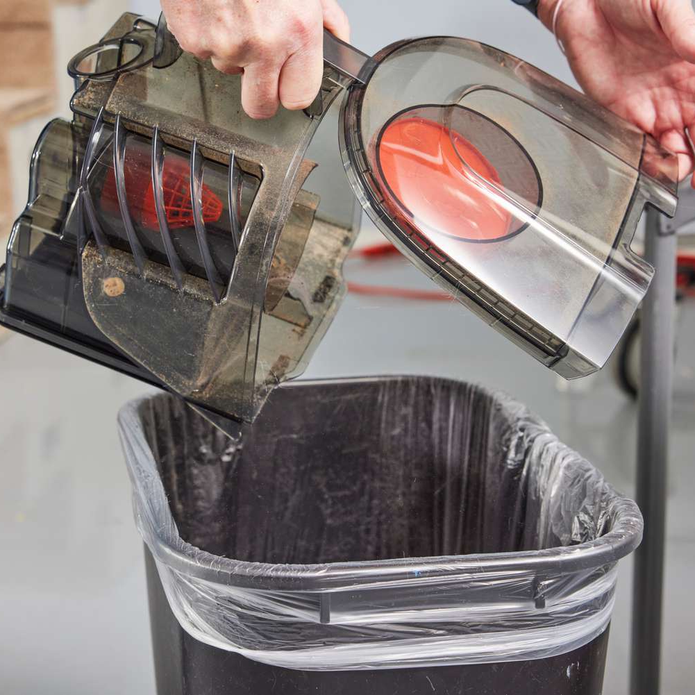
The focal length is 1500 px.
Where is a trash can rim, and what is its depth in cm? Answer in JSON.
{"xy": [371, 570], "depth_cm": 96.0}
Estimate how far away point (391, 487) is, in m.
1.34
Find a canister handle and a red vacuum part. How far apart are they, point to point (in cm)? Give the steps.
Canister handle: pixel (330, 54), depth ≈ 105.7 cm
Red vacuum part: pixel (441, 180), depth ≈ 106.9 cm
Gap in the image plane ≈ 11.9 cm
Depth gap = 106.9 - 105.7 = 1.2 cm
Total distance = √(gap in the image plane² + depth gap²) = √(11.9² + 1.2²) = 12.0 cm
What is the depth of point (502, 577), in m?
0.97
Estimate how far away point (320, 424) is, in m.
1.35
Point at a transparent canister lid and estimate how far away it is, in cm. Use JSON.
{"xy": [507, 191], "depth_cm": 107.4}
